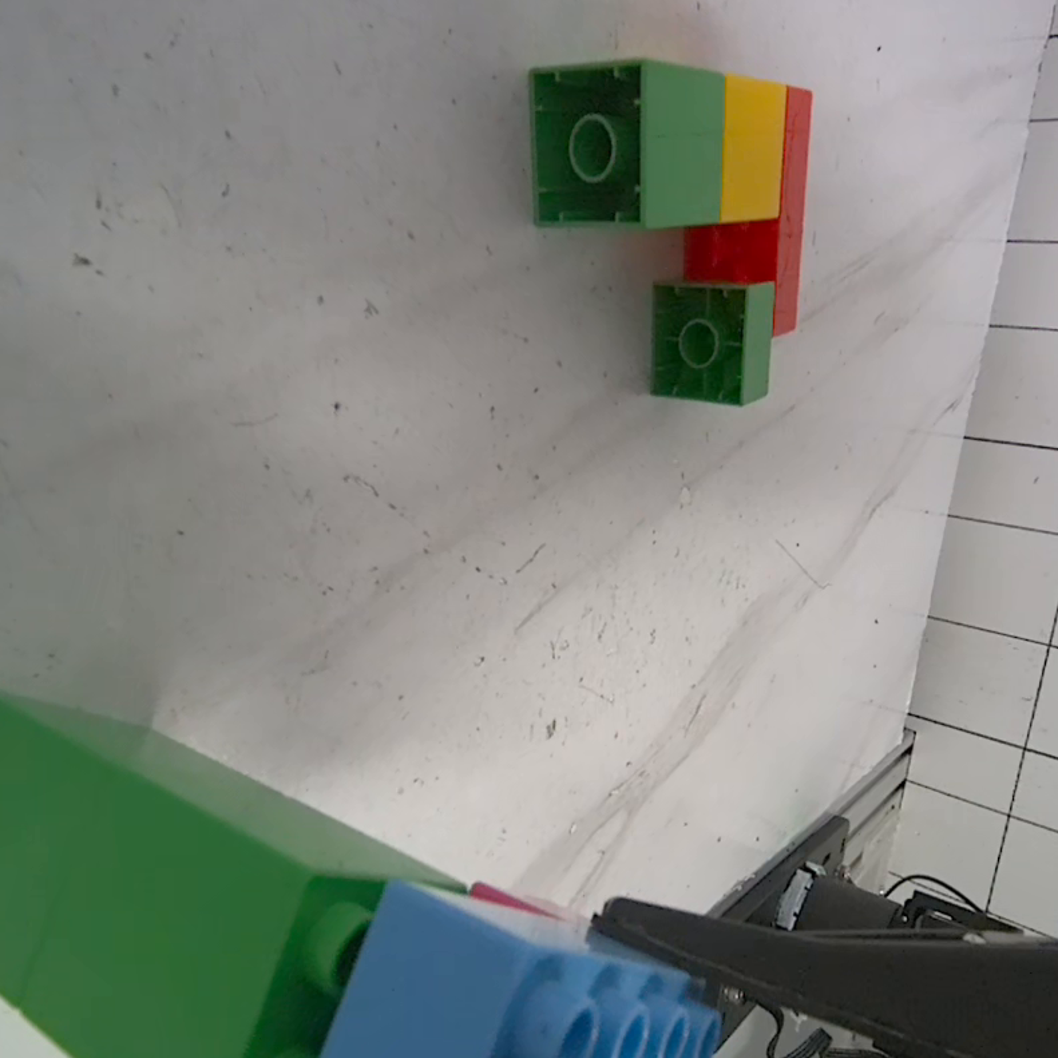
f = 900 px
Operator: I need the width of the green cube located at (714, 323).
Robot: approx. 1.4 in
